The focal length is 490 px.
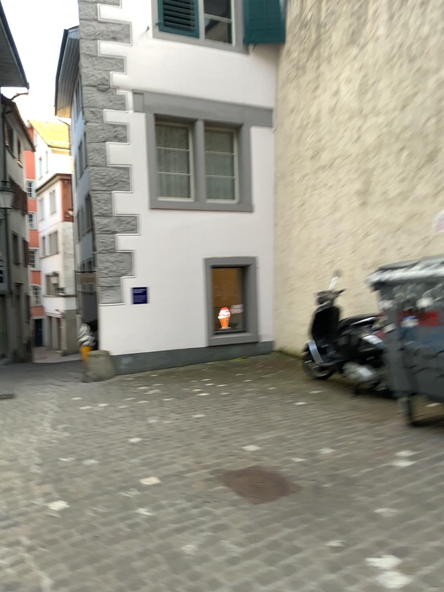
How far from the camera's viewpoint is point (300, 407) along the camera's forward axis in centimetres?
480

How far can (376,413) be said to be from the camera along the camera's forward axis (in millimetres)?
4262

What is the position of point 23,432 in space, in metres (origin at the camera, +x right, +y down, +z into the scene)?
(-1.93, 1.39, 4.77)

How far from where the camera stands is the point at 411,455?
321 centimetres

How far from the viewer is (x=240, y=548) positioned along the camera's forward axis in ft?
7.59

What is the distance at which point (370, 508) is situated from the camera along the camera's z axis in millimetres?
2545

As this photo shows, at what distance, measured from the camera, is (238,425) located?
4.33 metres

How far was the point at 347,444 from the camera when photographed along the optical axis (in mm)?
3566

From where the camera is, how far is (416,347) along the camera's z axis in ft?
11.9

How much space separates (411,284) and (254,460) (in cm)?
178

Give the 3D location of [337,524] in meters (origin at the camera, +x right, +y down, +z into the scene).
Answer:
(0.58, 1.16, 2.42)

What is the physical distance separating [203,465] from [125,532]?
0.93m

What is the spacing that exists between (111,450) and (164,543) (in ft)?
5.33

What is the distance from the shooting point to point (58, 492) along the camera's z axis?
318 centimetres

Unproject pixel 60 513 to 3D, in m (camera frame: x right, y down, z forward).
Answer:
(-0.94, 1.31, 2.87)
